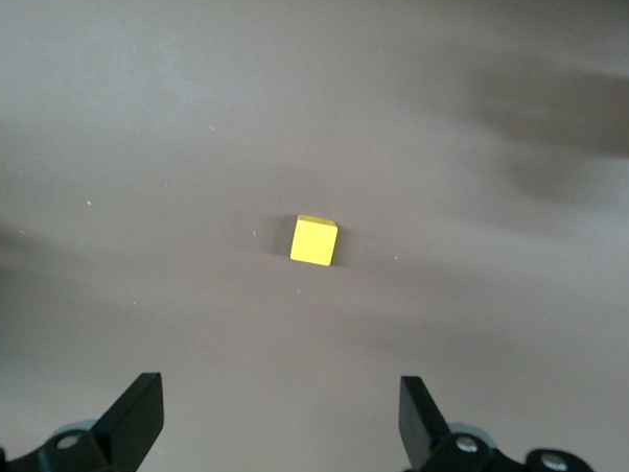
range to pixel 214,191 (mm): 527
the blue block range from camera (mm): not in this picture
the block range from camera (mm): 491
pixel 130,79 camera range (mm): 499
